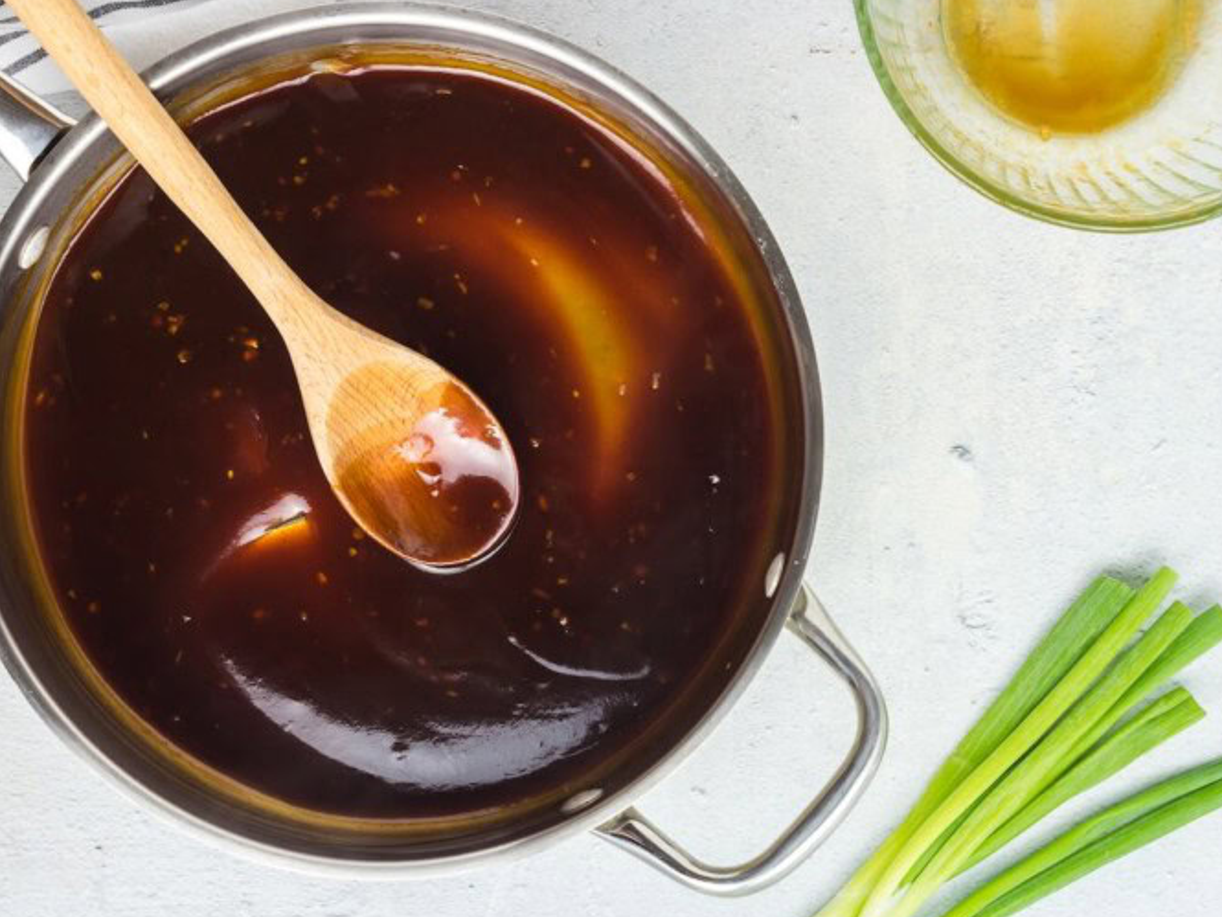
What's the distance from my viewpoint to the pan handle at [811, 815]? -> 23.8 inches.
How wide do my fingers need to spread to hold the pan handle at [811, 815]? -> 3.1 inches.
